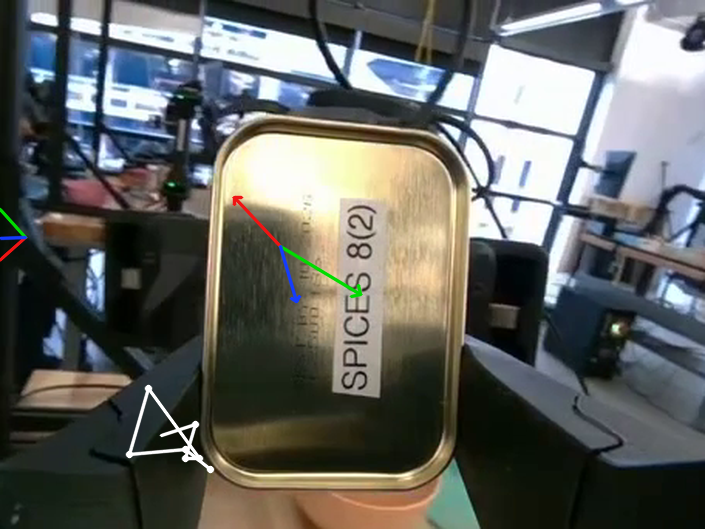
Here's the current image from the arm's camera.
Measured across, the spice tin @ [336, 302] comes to 46 mm.
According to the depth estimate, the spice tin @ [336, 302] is 89 mm from the camera.
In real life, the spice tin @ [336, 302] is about 65 mm long.
